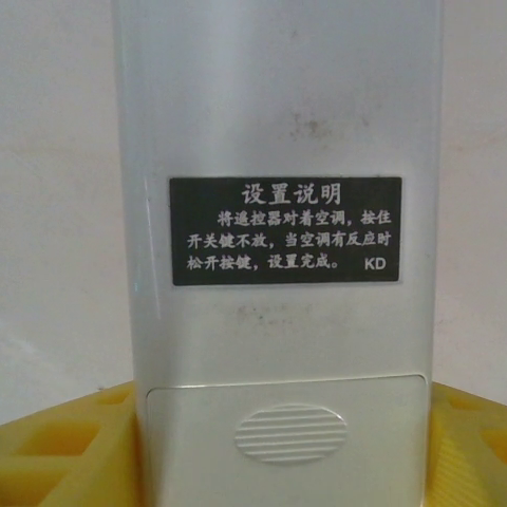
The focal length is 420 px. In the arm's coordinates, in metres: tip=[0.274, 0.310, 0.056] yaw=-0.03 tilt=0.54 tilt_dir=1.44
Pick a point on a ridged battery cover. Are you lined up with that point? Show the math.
Ridged battery cover: pixel (290, 433)
Spot straight below the gripper: (289, 401)
Offset right in the image ≈ -0.001 m
Offset up in the image ≈ 0.001 m
Image right, in the arm's axes = (cos(yaw), sin(yaw)) = (cos(-0.03), sin(-0.03)) = (1.000, -0.030)
Image up, in the arm's axes = (-sin(yaw), cos(yaw)) = (0.030, 1.000)
Move = offset right × image right + offset up × image up = -0.001 × (1.000, -0.030) + 0.001 × (0.030, 1.000) = (-0.001, 0.001) m
Goal = tip + move = (0.274, 0.310) + (-0.001, 0.001) = (0.273, 0.311) m
Distance to move = √((-0.001)² + 0.001²) = 0.001 m
Lined up (within 0.02 m)? 0.001 < 0.02, so yes
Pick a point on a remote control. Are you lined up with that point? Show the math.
Remote control: pixel (279, 210)
Spot straight below the gripper: (289, 401)
Offset right in the image ≈ -0.004 m
Offset up in the image ≈ 0.039 m
Image right, in the arm's axes = (cos(yaw), sin(yaw)) = (cos(-0.03), sin(-0.03)) = (1.000, -0.030)
Image up, in the arm's axes = (-sin(yaw), cos(yaw)) = (0.030, 1.000)
Move = offset right × image right + offset up × image up = -0.004 × (1.000, -0.030) + 0.039 × (0.030, 1.000) = (-0.003, 0.039) m
Goal = tip + move = (0.274, 0.310) + (-0.003, 0.039) = (0.271, 0.349) m
Distance to move = √((-0.003)² + 0.039²) = 0.039 m
Lined up (within 0.02 m)? 0.039 ≥ 0.02, so no
